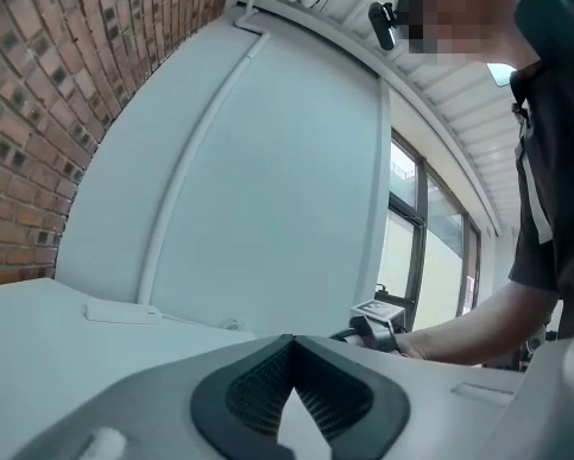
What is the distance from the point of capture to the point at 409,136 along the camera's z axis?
5.224ft

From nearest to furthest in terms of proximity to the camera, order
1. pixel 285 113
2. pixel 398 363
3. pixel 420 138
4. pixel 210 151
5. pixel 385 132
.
pixel 398 363 < pixel 210 151 < pixel 285 113 < pixel 385 132 < pixel 420 138

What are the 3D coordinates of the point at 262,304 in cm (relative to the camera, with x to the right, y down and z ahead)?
(-9.5, 28.1, 63.8)

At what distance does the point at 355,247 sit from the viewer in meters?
0.84

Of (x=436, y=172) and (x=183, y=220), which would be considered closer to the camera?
(x=183, y=220)

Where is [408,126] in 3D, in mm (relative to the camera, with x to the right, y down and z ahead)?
(1203, -1071, 1495)

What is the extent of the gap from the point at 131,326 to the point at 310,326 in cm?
64.3

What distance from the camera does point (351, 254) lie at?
0.82 meters

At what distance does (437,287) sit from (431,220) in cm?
81.4

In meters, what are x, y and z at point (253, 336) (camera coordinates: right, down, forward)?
(-0.124, 0.388, 0.583)

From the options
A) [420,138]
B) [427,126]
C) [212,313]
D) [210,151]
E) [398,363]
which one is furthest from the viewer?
[420,138]

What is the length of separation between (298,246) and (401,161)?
5.474 ft

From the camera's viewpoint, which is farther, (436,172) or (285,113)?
(436,172)

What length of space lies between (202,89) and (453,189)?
3046 millimetres

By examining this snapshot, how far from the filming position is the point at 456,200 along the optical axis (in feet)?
6.97

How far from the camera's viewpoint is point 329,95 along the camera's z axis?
0.94 metres

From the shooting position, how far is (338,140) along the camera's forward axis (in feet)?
2.94

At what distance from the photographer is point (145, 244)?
0.52m

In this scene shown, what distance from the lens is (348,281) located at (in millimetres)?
797

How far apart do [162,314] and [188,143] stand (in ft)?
2.02

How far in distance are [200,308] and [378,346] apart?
22.79 inches

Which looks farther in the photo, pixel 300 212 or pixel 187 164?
pixel 300 212

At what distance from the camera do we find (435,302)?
167.3 cm
